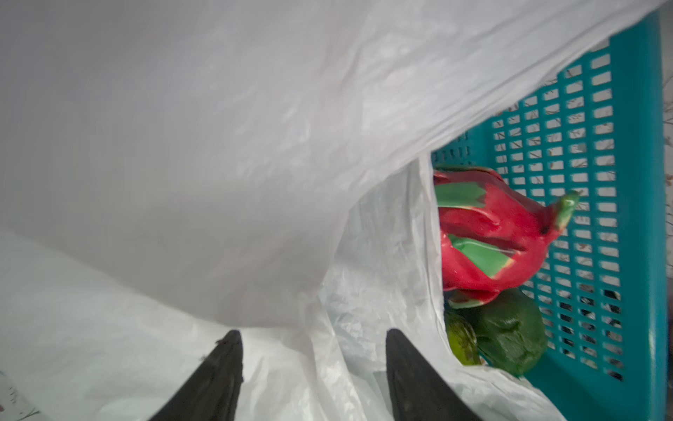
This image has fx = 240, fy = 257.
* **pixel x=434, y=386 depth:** 6.4 cm
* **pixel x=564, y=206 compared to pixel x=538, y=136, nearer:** pixel x=564, y=206
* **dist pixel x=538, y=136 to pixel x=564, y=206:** 8.4 cm
